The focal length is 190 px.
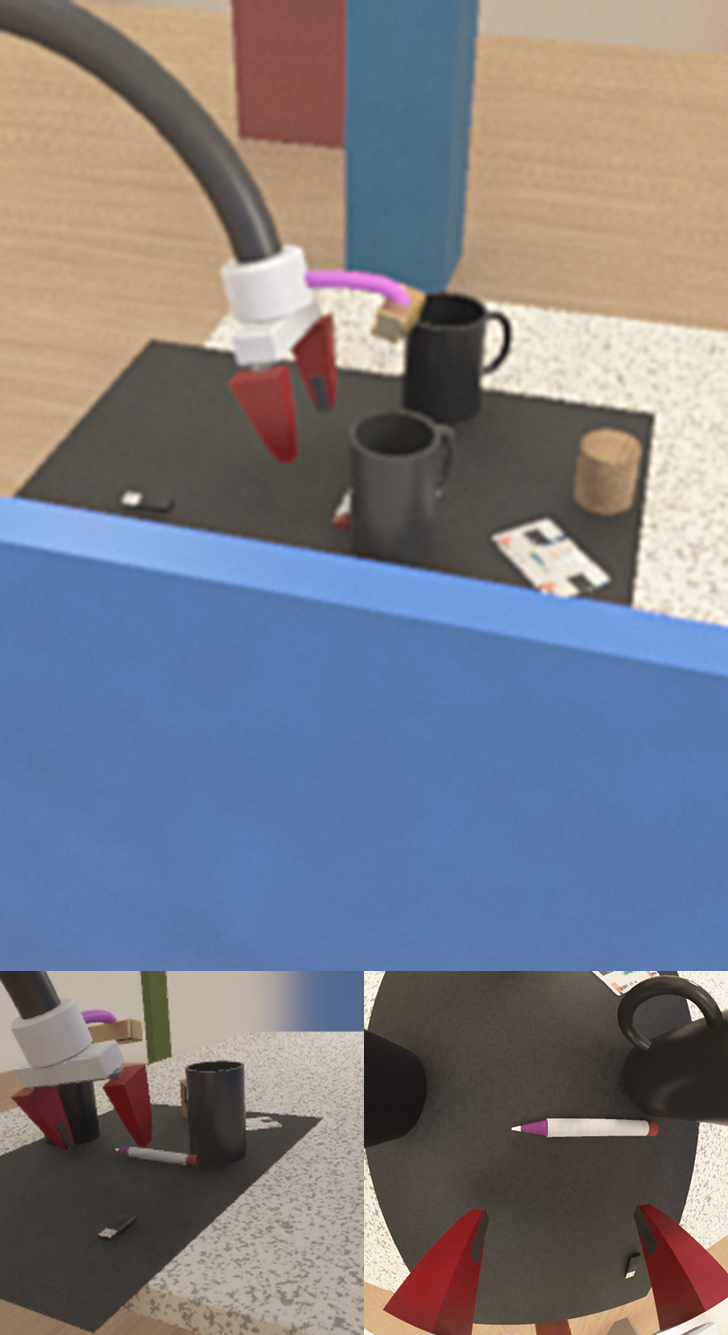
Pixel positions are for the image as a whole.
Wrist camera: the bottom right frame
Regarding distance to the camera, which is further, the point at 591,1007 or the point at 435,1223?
the point at 435,1223

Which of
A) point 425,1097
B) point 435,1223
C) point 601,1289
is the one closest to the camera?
point 425,1097

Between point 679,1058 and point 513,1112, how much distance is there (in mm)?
110

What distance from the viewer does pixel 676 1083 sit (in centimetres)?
8.0

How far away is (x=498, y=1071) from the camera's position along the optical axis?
0.387 feet

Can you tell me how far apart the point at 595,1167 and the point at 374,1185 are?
0.204m

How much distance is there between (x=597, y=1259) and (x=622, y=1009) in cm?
21.7

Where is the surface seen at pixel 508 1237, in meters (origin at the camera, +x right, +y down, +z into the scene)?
(-0.033, 0.074, 0.148)

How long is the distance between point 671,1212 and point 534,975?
0.272 metres

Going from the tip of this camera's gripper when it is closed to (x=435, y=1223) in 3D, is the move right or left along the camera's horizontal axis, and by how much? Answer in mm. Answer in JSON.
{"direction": "left", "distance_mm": 109}

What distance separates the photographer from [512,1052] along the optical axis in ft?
0.381

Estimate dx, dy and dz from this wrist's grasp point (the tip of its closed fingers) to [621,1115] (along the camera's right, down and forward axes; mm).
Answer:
(49, -70, 23)

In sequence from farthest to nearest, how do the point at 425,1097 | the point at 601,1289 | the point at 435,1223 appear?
the point at 601,1289 > the point at 435,1223 > the point at 425,1097

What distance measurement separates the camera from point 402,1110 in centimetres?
8.8

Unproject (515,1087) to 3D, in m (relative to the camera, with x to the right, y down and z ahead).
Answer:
(-0.021, -0.045, 0.122)

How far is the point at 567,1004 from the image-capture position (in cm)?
11.1

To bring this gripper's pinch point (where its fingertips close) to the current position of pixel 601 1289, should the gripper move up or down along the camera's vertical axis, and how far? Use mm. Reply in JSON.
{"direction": "down", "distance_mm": 135}

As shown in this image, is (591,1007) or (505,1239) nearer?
(591,1007)

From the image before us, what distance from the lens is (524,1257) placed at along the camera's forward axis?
156 millimetres

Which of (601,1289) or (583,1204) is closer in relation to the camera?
(583,1204)

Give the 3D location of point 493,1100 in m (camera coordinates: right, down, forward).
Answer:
(-0.037, -0.037, 0.122)

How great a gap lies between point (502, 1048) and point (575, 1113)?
7.2 cm

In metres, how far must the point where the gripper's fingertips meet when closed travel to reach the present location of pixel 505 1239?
0.068

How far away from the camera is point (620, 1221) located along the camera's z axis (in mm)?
162

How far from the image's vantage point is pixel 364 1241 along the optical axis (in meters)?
0.130

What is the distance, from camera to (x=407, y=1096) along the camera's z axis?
3.51 inches

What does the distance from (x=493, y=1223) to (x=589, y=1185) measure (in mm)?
86
